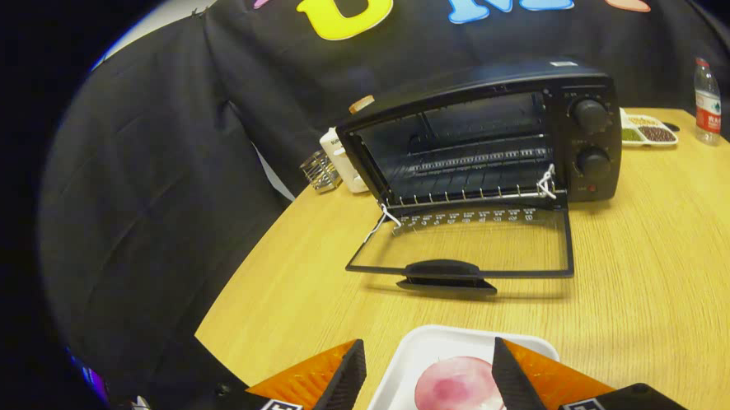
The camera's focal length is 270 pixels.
distance camera to the white plate at column 402, row 395 = 18 cm.
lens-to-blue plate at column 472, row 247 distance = No blue plate in view.
the surface at column 527, row 54 camera depth = 47 cm.
the surface at column 245, row 370 z distance from camera = 29 cm.
